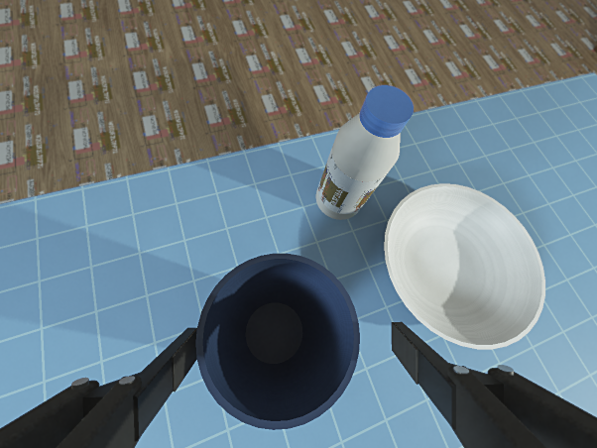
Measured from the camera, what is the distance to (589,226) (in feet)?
1.02

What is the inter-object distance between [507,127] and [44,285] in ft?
1.70

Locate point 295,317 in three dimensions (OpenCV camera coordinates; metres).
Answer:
(-0.003, 0.080, 0.238)

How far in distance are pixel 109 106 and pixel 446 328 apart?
1.25 meters

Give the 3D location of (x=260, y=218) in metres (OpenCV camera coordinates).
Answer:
(-0.038, -0.005, 0.271)

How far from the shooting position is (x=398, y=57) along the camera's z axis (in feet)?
4.22

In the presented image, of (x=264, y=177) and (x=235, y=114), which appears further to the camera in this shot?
(x=235, y=114)

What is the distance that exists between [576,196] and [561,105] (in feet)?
0.48

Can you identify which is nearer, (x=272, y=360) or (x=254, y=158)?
(x=272, y=360)

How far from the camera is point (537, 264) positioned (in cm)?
24.8

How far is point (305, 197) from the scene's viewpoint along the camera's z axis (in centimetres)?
28.5

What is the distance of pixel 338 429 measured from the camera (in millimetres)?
216

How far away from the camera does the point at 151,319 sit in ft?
0.75

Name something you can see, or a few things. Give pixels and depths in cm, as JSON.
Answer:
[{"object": "bowl", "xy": [464, 266], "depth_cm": 27.2}, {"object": "cup", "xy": [278, 341], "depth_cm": 23.0}, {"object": "bottle", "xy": [363, 152], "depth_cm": 18.7}]

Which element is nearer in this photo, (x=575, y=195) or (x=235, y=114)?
(x=575, y=195)

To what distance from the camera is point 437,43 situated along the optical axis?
4.448ft

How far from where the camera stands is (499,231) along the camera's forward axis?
27.2cm

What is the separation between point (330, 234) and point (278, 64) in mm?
1150
